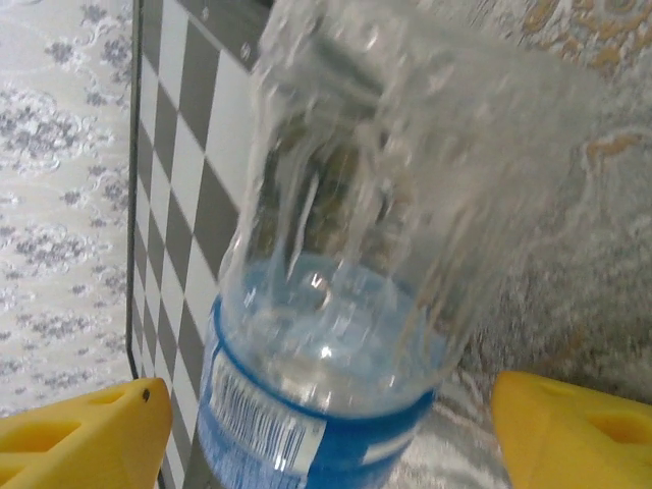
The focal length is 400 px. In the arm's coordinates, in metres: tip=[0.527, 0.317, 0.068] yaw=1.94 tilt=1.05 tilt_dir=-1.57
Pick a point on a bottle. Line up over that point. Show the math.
Bottle: pixel (336, 306)
Where the gripper would land: (331, 395)
Error right in the image ≈ 0.002 m
Error up in the image ≈ 0.023 m
Image right, in the arm's axes = (cos(yaw), sin(yaw)) = (cos(1.94), sin(1.94)) = (-0.361, 0.933)
Image up, in the arm's axes = (-sin(yaw), cos(yaw)) = (-0.933, -0.361)
Move = error right × image right + error up × image up = 0.002 × (-0.361, 0.933) + 0.023 × (-0.933, -0.361) = (-0.022, -0.006) m
Goal = tip + move = (0.527, 0.317) + (-0.022, -0.006) = (0.505, 0.311) m
Distance to move = √((-0.022)² + (-0.006)²) = 0.023 m
Lined up already (within 0.02 m)? 0.023 ≥ 0.02, so no
